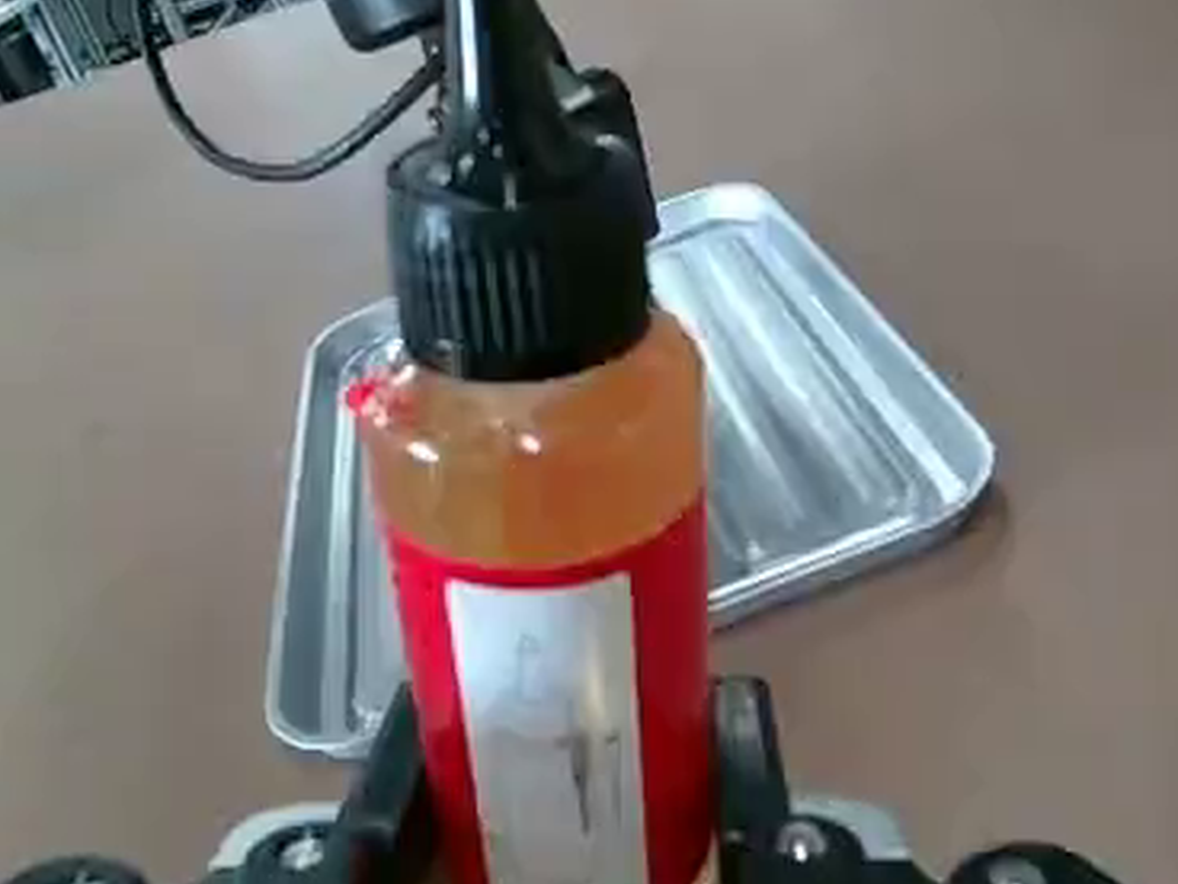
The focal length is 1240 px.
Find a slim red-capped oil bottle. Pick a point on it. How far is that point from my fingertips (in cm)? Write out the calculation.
Where the fingertips would meet: pixel (592, 728), depth ~ 15.6 cm
Slim red-capped oil bottle: pixel (539, 417), depth ~ 10.4 cm
Ahead = object depth - fingertip depth = 10.4 - 15.6 = -5.2 cm
Right of the fingertips ~ -0.2 cm
Down from the fingertips ~ -4.4 cm
Total distance = sqrt(ahead**2 + right**2 + down**2) = sqrt((-5.2)**2 + (-0.2)**2 + (-4.4)**2) = 6.8 cm
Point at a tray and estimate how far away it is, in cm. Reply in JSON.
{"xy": [843, 456], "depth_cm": 35.0}
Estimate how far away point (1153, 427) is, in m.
0.33
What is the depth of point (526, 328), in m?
0.10
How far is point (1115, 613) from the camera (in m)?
0.28
